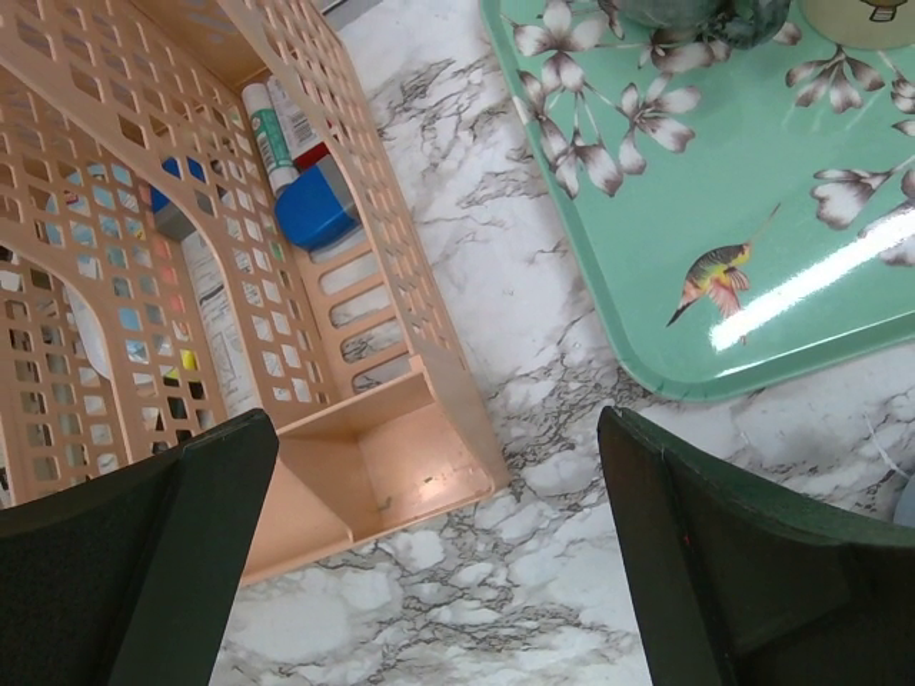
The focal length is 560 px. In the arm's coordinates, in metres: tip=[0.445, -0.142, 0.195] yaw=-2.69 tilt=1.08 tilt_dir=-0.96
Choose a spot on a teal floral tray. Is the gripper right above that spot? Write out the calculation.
Teal floral tray: at (732, 189)
Where the gripper would land: (534, 438)
Gap right in the image ≈ 0.113 m
Gap up in the image ≈ 0.132 m
Image right, in the arm's axes = (cos(yaw), sin(yaw)) = (cos(-2.69), sin(-2.69)) = (-0.900, -0.436)
Image up, in the arm's axes = (-sin(yaw), cos(yaw)) = (0.436, -0.900)
Move = gap right * image right + gap up * image up = 0.113 * (-0.900, -0.436) + 0.132 * (0.436, -0.900) = (-0.044, -0.168) m
Goal = tip + move = (0.445, -0.142) + (-0.044, -0.168) = (0.401, -0.310) m
Distance to move = sqrt((-0.044)^2 + (-0.168)^2) = 0.174 m
Lined up (within 0.02 m)? 0.174 >= 0.02, so no
